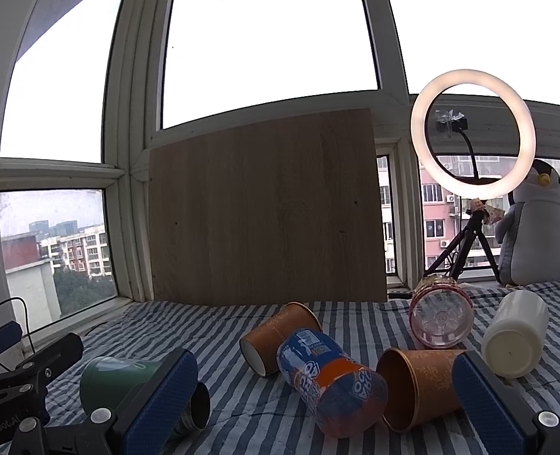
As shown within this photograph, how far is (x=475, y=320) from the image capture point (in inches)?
14.71

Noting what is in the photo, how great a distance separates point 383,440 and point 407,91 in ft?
2.173

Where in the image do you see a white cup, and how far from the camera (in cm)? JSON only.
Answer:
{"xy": [516, 341], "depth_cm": 21.6}

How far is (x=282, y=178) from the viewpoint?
0.633 metres

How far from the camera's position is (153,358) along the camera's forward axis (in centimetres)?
39.4

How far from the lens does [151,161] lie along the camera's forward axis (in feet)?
2.413

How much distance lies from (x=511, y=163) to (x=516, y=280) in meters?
0.260

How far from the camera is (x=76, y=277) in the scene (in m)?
0.641

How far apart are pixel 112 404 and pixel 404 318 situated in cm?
41.8

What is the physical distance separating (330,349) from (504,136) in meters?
0.599

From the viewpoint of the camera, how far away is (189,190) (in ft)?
2.277

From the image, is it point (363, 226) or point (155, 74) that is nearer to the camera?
point (363, 226)

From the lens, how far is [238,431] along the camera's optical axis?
0.228 meters

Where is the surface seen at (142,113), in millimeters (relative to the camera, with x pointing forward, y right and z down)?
(768, -396, -328)

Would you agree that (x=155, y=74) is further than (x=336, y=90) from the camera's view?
Yes

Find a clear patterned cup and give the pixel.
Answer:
(441,318)

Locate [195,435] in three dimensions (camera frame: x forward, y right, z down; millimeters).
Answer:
(225, -85, 185)

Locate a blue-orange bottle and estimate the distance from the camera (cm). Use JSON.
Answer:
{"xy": [332, 383], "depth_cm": 20.0}

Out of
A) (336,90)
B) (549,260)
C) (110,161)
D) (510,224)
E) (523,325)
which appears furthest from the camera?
(110,161)

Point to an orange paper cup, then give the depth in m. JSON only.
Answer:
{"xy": [421, 388], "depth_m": 0.179}

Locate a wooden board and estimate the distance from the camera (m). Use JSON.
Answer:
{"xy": [268, 212], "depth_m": 0.637}

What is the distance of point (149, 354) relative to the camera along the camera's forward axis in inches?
16.24
